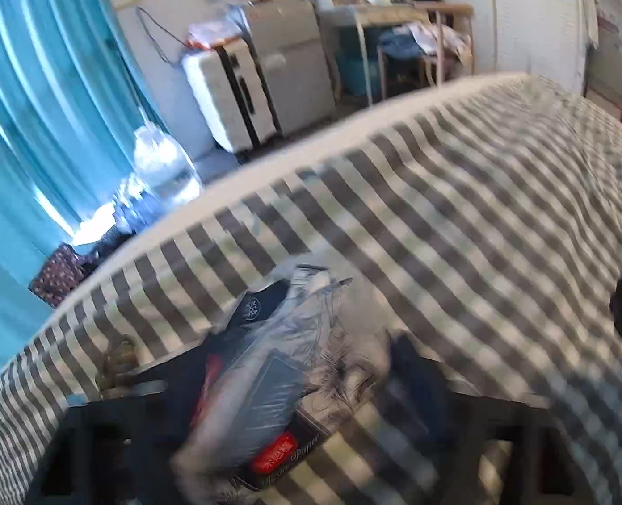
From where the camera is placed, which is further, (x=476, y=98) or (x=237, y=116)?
(x=237, y=116)

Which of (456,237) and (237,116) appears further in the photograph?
(237,116)

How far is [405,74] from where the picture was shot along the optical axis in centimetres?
130.6

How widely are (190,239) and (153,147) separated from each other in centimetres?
111.7

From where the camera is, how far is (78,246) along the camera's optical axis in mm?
1153

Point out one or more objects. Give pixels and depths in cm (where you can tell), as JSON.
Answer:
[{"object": "checked bedspread", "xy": [473, 206], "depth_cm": 14.4}, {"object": "tissue pack", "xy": [281, 385]}]

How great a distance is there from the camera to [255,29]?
0.951 meters

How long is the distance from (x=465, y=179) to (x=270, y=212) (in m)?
0.125

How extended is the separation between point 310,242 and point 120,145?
170.8 centimetres

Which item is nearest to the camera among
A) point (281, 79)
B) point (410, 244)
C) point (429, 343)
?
point (429, 343)

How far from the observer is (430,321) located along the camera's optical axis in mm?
114

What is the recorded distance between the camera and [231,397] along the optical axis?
0.074m

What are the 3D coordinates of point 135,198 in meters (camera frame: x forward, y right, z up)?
(1.071, -0.817, 0.257)

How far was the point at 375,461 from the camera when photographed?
0.267 ft

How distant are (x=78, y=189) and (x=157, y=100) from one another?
0.737 m

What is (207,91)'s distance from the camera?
1061 millimetres

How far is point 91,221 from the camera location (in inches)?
52.63

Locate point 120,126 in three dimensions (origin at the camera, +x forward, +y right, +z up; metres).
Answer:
(1.174, -1.099, 0.740)
